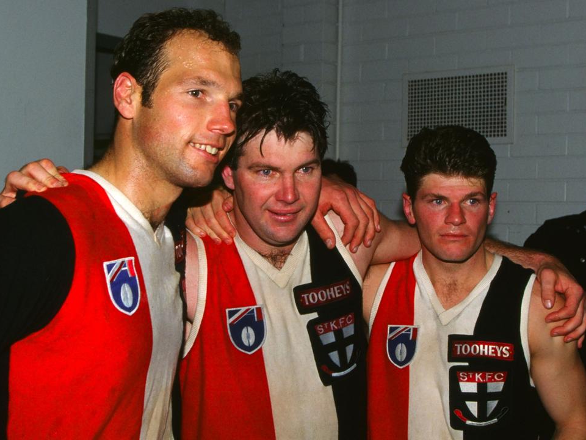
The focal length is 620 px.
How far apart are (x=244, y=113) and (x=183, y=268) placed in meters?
0.61

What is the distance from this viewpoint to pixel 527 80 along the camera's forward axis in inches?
186

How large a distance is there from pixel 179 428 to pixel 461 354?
1.00 m

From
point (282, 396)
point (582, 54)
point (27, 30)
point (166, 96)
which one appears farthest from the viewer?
point (582, 54)

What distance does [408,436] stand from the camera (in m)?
2.19

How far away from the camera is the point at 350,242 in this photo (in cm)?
225

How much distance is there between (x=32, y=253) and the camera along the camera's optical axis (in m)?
1.20

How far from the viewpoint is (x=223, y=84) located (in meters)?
1.61

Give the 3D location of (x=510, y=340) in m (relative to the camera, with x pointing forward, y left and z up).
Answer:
(2.17, -0.76, -0.42)

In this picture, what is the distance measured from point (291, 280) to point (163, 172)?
0.75 metres

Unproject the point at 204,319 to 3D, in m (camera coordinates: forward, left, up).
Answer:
(2.03, 0.29, -0.33)

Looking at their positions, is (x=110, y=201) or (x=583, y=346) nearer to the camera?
(x=110, y=201)

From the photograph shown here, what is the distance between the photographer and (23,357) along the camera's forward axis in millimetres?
1261

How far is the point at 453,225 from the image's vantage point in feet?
7.32

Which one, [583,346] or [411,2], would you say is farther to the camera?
[411,2]

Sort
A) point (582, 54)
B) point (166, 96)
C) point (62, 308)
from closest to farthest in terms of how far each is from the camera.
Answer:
point (62, 308), point (166, 96), point (582, 54)

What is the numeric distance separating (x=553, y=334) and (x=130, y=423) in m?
1.41

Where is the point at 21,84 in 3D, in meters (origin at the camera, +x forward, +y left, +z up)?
(2.85, 1.25, 0.62)

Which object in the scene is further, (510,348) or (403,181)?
(403,181)

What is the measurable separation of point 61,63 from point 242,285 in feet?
5.33

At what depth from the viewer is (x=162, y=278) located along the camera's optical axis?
1629 millimetres

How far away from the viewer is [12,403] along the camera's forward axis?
4.16ft

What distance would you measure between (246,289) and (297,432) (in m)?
0.50
